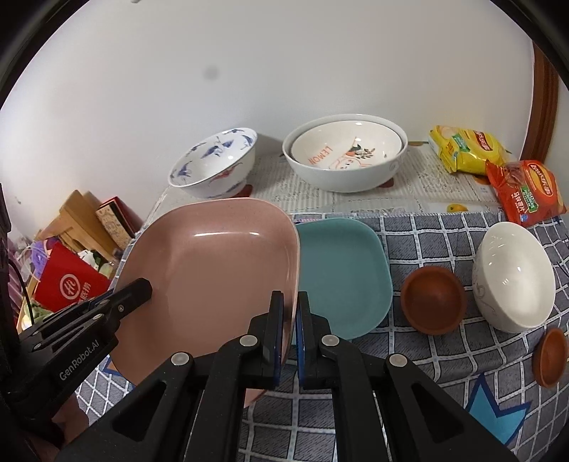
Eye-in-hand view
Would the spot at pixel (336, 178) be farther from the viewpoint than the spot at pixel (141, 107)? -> nope
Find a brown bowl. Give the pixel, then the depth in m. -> (432, 300), 0.181 m
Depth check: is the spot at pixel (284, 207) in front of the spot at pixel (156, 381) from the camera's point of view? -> nope
